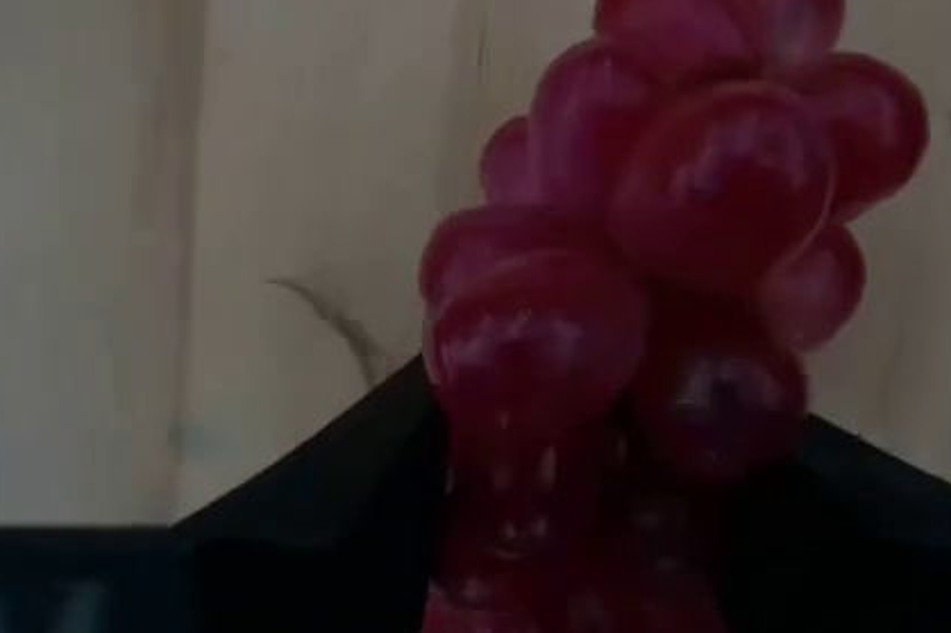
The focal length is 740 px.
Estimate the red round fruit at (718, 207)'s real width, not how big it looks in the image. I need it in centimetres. 2.1 centimetres.
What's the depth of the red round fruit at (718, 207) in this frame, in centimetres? 7.0 centimetres.
